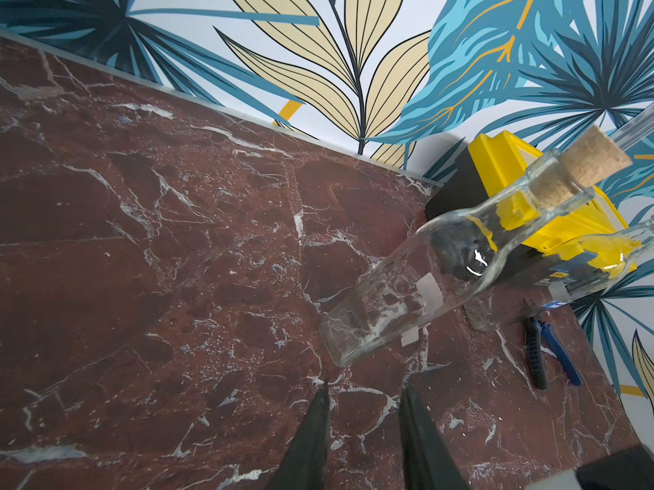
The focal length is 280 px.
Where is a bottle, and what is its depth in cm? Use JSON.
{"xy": [446, 262], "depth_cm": 17.1}
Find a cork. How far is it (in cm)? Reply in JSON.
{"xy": [593, 157], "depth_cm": 12.1}
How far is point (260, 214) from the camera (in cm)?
34.1
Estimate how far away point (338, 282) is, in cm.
35.0
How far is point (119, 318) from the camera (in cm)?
22.5
